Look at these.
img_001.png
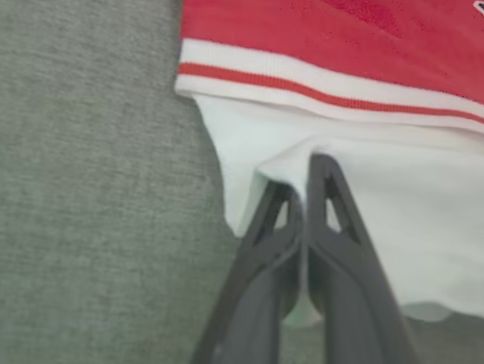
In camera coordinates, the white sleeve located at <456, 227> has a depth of fourteen centimetres.
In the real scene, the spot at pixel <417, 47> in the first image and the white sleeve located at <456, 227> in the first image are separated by seven centimetres, point to point.
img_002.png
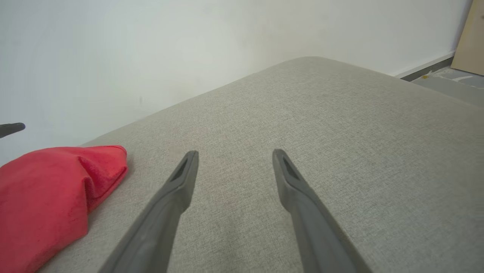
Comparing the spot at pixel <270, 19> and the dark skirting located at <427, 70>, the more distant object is the dark skirting located at <427, 70>.
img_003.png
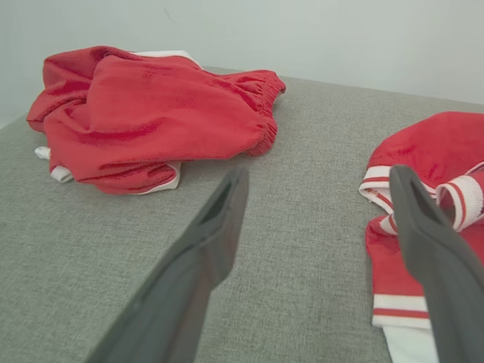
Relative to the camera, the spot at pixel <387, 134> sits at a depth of thirty-one centimetres.
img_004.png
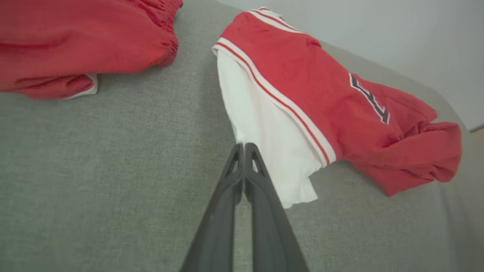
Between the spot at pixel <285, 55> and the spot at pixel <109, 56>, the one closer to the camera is the spot at pixel <109, 56>.
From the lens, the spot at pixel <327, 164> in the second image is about eighteen centimetres away.
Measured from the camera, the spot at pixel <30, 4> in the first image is fourteen centimetres away.
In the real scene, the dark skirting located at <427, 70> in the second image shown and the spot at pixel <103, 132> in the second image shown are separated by one hundred twenty-six centimetres, point to point.
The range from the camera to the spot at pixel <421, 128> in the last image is twenty-two centimetres.
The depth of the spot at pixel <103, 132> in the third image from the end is fifty-seven centimetres.
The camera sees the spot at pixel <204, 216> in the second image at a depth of seventeen centimetres.
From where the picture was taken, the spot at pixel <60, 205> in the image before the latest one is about twenty-seven centimetres away.
